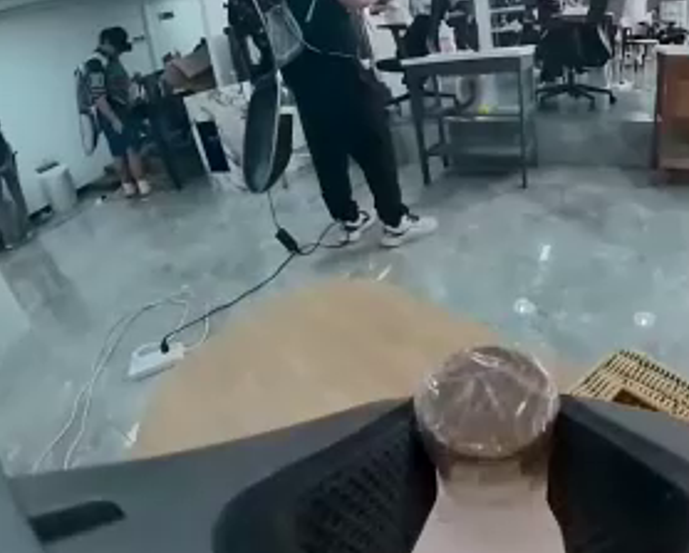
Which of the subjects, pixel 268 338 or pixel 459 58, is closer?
pixel 268 338

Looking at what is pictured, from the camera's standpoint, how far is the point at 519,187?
6.535ft

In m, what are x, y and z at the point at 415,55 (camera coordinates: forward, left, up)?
(2.712, -0.469, 1.776)

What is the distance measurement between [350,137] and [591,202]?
127.6 centimetres

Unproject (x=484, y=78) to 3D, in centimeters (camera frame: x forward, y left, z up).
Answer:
(213.1, -84.8, 131.1)

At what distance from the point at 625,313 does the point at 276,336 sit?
1067 mm

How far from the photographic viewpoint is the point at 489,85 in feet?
7.024

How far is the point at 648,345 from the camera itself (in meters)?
0.876

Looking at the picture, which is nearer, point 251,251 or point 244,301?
point 244,301

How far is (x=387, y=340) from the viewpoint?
0.607m

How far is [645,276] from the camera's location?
1088 millimetres

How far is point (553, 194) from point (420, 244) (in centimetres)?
84.1

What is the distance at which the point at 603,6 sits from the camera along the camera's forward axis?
5.907 feet

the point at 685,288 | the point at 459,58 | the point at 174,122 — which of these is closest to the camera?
the point at 685,288

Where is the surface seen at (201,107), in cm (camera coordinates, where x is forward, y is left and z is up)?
(299.2, 121.7, 129.5)

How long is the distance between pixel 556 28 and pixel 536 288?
6.889ft

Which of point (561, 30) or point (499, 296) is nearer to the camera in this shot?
point (499, 296)

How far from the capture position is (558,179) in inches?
76.40

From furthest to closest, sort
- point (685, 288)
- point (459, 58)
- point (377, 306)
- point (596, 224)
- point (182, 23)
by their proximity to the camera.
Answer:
point (182, 23) > point (459, 58) > point (596, 224) > point (685, 288) > point (377, 306)

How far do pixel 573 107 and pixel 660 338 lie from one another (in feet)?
6.640

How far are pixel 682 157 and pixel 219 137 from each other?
11.104ft

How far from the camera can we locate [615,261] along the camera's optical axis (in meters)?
1.217

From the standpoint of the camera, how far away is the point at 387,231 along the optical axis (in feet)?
6.180
